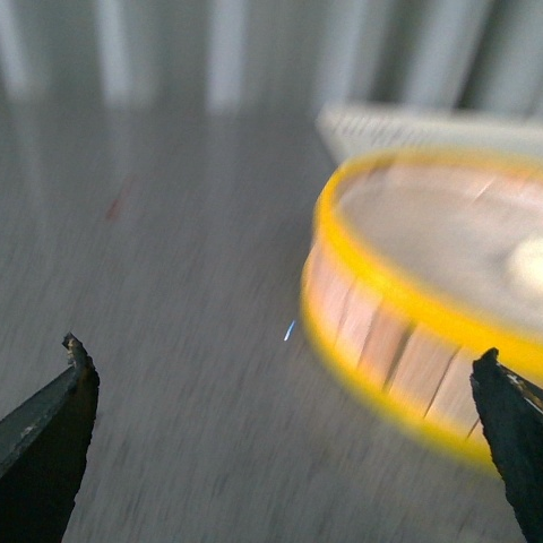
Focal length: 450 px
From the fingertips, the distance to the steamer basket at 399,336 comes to 4.2 in.
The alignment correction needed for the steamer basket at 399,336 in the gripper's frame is 2.3 in to the right and 2.0 in down.
